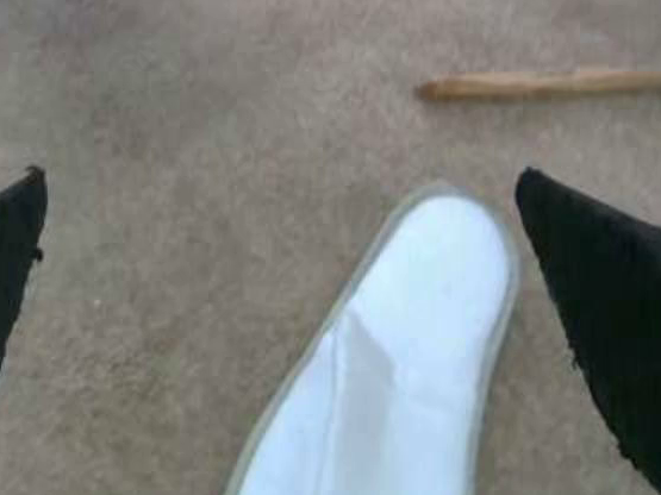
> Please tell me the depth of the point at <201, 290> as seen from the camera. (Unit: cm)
33.3cm
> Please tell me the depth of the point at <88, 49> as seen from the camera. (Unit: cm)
43.7cm
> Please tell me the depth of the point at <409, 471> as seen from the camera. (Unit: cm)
26.6cm
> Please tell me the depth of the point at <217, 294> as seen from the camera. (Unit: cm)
33.3cm
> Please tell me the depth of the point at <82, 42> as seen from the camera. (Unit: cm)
44.2cm
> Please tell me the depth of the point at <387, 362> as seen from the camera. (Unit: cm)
29.2cm
